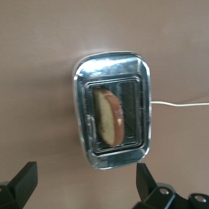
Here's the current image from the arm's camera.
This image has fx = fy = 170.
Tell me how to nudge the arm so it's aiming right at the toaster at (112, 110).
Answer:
Adjust 1.3 inches to the right and 1.4 inches up.
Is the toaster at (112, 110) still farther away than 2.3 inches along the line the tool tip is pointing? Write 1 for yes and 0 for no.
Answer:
1
